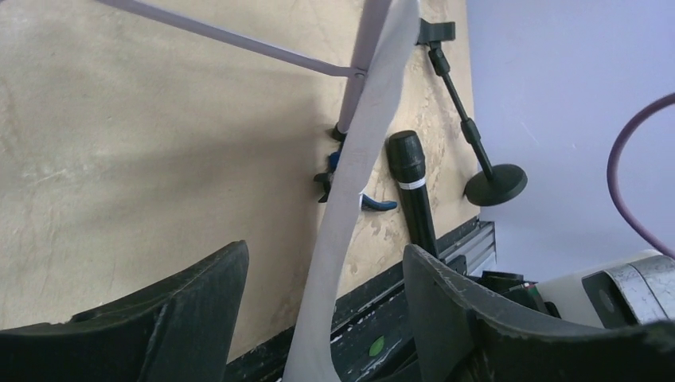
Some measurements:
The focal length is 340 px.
Question: Should the TCP slide left or right to align with the black microphone? Tell me briefly.
Answer: Going by the photo, right.

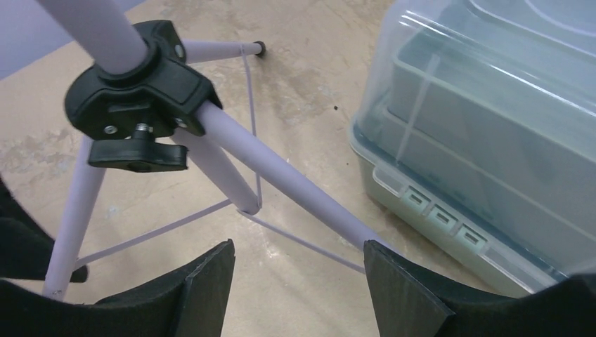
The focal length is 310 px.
Question: Should the TCP slide left or right to align with the lilac tripod leg seen at (88, 178)? Tell me briefly.
Answer: Going by the photo, left.

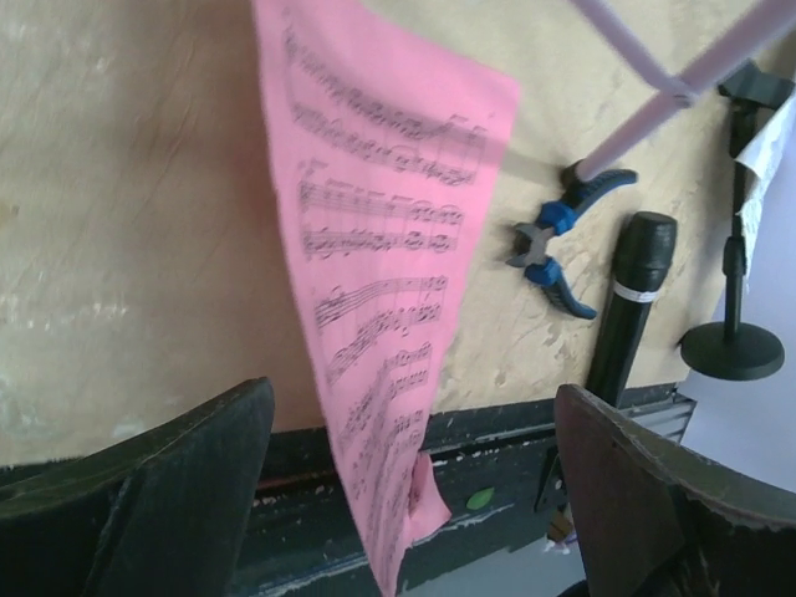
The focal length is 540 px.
Question: Should the TCP slide left or right to align with the lilac tripod leg? Tell me briefly.
Answer: Going by the photo, right.

